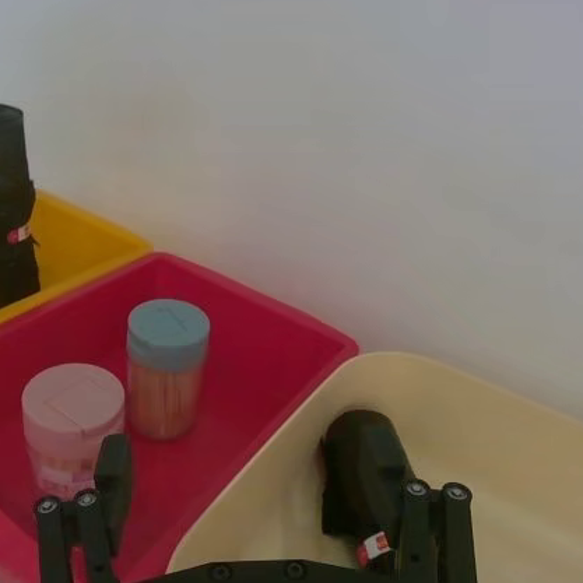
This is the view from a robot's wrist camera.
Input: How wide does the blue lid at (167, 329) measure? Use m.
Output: 0.047
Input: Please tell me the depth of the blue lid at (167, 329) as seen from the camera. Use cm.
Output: 32.9
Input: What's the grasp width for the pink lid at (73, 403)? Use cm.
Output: 4.7
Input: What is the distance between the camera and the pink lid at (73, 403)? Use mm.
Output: 268
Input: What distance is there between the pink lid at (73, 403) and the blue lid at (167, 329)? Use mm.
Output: 81
